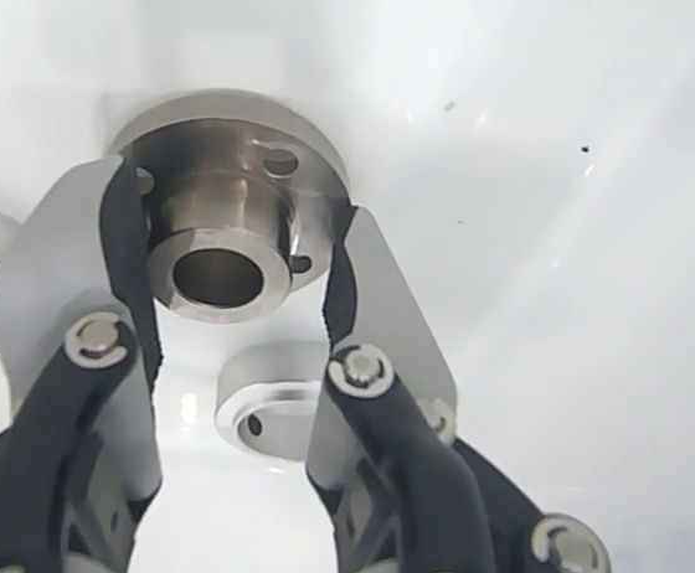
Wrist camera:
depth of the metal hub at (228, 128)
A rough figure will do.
4 inches

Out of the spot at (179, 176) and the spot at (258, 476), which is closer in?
The spot at (179, 176)

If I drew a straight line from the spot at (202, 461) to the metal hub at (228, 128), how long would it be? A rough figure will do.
6 inches

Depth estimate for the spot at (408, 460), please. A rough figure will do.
3 inches

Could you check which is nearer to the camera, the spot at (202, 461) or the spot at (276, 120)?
The spot at (276, 120)

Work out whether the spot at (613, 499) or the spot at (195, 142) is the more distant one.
The spot at (613, 499)

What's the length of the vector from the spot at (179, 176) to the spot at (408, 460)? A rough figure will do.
3 inches

